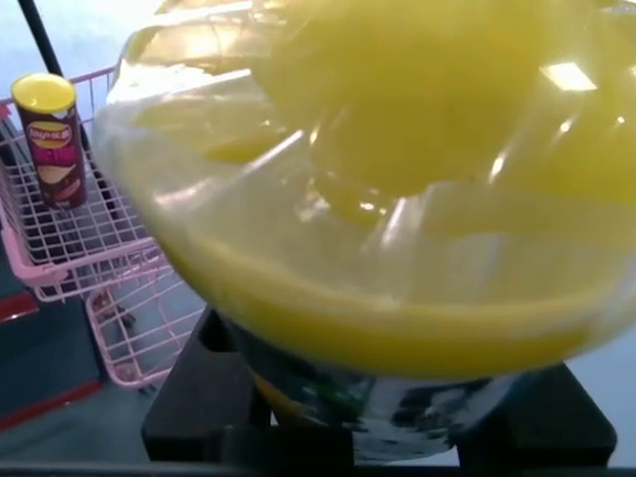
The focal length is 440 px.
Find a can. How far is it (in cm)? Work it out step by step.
Location: (43, 90)
Edges: (28, 147), (79, 132)
Size in the image = √((79 − 28)² + (147 − 132)²) = 53 px
Real size ≈ 6.7 cm
Depth = focal length × real size ÷ size in the image = 440 × 6.7 ÷ 53 = 55.6 cm
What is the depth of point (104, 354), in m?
1.051
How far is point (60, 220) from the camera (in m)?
0.684
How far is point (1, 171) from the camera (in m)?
0.635
